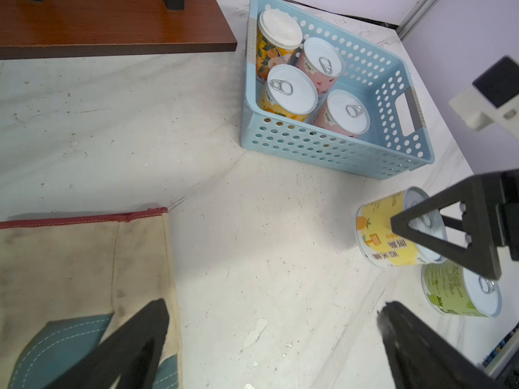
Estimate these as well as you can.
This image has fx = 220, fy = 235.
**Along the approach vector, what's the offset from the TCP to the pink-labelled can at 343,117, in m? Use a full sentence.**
Looking down the gripper's axis, the fingertips are behind the pink-labelled can at 343,117 by 0.267 m.

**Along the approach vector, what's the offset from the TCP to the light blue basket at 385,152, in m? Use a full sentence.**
Looking down the gripper's axis, the fingertips are behind the light blue basket at 385,152 by 0.235 m.

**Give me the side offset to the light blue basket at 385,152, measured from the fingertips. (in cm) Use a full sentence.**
To line the gripper up with the light blue basket at 385,152, it needs to move 15.0 cm to the right.

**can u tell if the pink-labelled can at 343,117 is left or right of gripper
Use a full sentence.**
To reach the pink-labelled can at 343,117, the hand has to go right.

